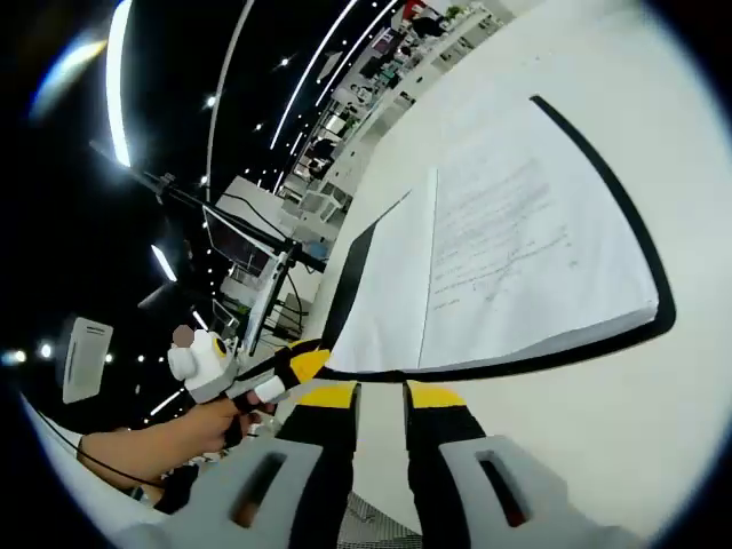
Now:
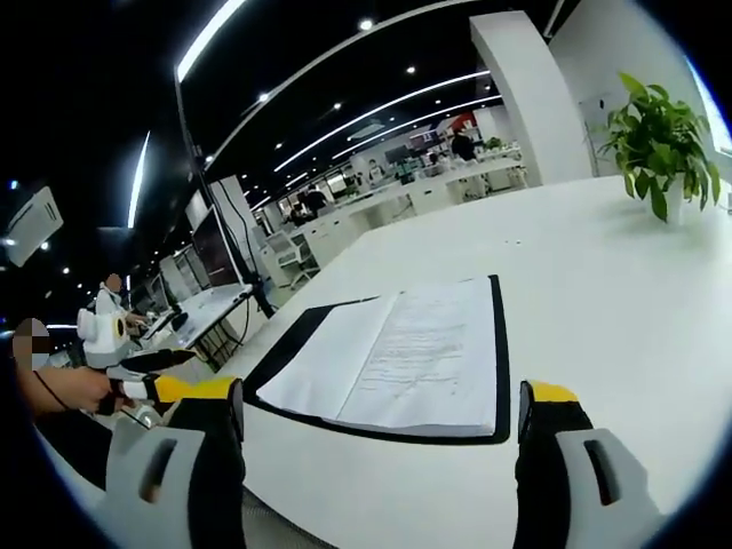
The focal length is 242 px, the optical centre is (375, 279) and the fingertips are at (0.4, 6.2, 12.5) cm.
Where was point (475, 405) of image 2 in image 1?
[619, 271]
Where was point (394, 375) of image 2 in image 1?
[474, 269]
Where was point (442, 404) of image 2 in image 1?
[563, 287]
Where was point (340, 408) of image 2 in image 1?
[419, 348]
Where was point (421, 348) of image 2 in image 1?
[494, 214]
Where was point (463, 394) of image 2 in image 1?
[589, 258]
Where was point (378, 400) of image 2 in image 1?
[466, 317]
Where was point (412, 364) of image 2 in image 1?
[492, 242]
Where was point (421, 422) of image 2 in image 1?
[544, 335]
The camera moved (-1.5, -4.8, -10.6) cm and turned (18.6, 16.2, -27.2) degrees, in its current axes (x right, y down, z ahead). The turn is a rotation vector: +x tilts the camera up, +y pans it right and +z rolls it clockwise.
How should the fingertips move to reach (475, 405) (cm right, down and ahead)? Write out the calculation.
In image 1: (619, 271)
Lens distortion: too large to triangulate
Estimated depth ≈ 20.6 cm
Right of the camera ≈ 10.1 cm
Down from the camera ≈ 12.8 cm
From the fingertips = (right, down, depth) − fingertips = (10.1, 12.8, 20.6) − (0.4, 6.2, 12.5) = (9.7, 6.6, 8.1) cm
Between the fingers? no
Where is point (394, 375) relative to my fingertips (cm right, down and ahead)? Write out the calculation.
In image 1: (474, 269)
Lens distortion: too large to triangulate
Estimated depth ≈ 30.0 cm
Right of the camera ≈ 2.4 cm
Down from the camera ≈ 12.6 cm
From the fingertips = (right, down, depth) − fingertips = (2.4, 12.6, 30.0) − (0.4, 6.2, 12.5) = (2.0, 6.4, 17.5) cm
Between the fingers? no
